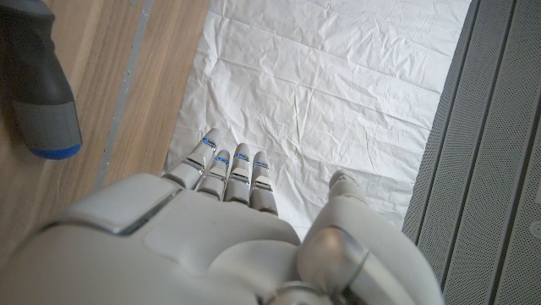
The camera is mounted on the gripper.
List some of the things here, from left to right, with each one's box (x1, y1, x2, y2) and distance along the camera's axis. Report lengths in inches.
1. white cloth sheet: [164, 0, 470, 238]; 23.4 in
2. grey perforated metal panel: [402, 0, 479, 243]; 53.5 in
3. grey perforated metal panel: [418, 0, 513, 281]; 47.5 in

